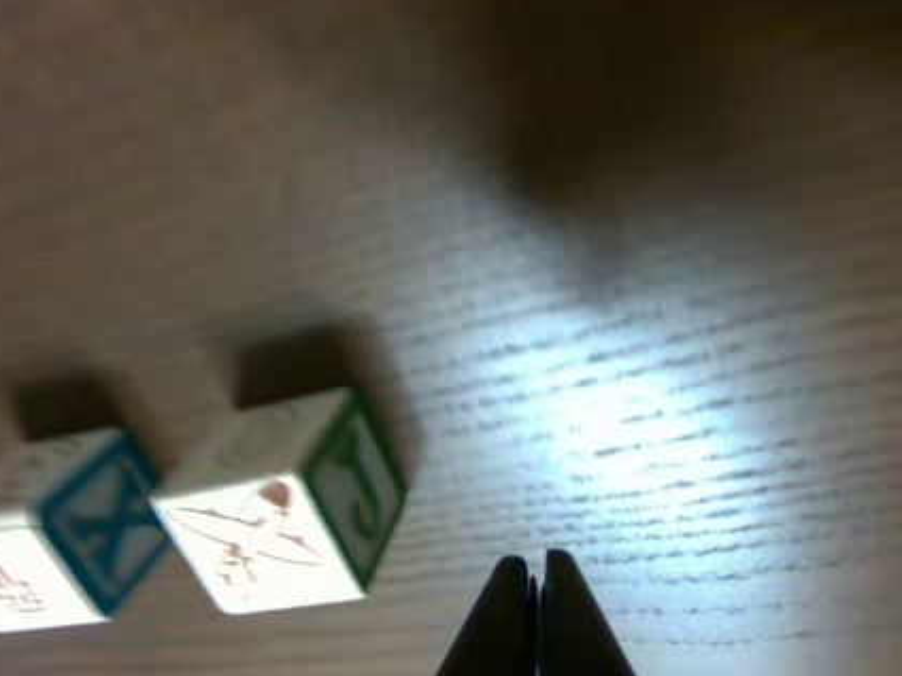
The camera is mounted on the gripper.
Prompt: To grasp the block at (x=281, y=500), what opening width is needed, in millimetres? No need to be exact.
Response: Approximately 43 mm.

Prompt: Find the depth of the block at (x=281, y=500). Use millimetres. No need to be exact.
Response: 116 mm or so.

